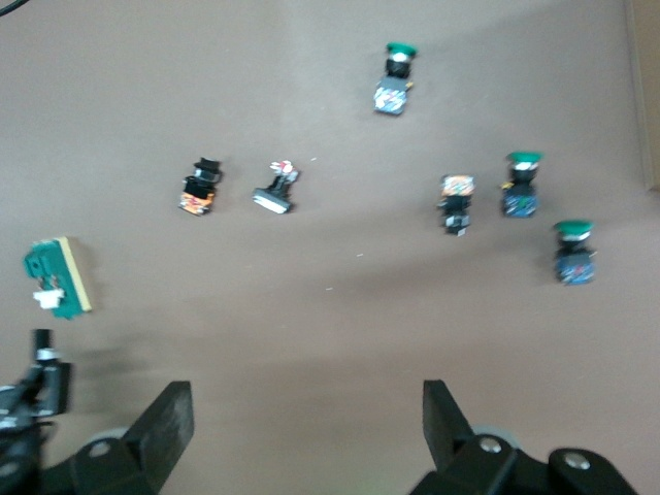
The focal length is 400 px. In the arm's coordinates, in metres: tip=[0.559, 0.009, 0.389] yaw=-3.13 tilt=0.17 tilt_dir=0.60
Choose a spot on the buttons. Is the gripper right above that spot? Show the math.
Buttons: pixel (454, 201)
Spot straight below the gripper: (363, 231)
Error right in the image ≈ 0.117 m
Error up in the image ≈ 0.044 m
Image right, in the arm's axes = (cos(yaw), sin(yaw)) = (cos(-3.13), sin(-3.13)) = (-1.000, -0.012)
Image up, in the arm's axes = (-sin(yaw), cos(yaw)) = (0.012, -1.000)
Move = error right · image right + error up · image up = 0.117 · (-1.000, -0.012) + 0.044 · (0.012, -1.000) = (-0.116, -0.045) m
Target = tip + move = (0.559, 0.009) + (-0.116, -0.045) = (0.443, -0.036) m
Distance to move = √((-0.116)² + (-0.045)²) = 0.124 m
Lined up (within 0.02 m)? 0.124 ≥ 0.02, so no
